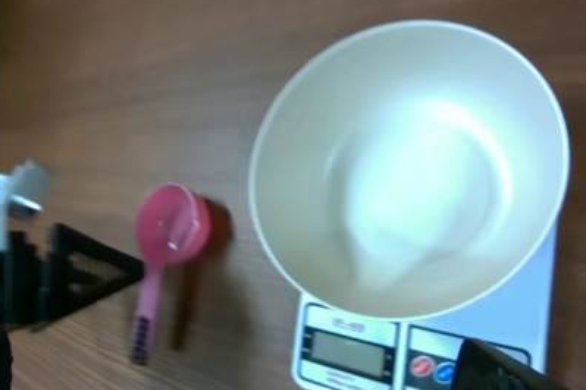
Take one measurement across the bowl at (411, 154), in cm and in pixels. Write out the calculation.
Actual size ~ 16.6 cm
Opposite edges: (250, 170), (567, 170)
Size in pixels = 567 - 250 = 317 px
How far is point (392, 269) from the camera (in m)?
0.303
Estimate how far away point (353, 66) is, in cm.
29.8
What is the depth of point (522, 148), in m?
0.265
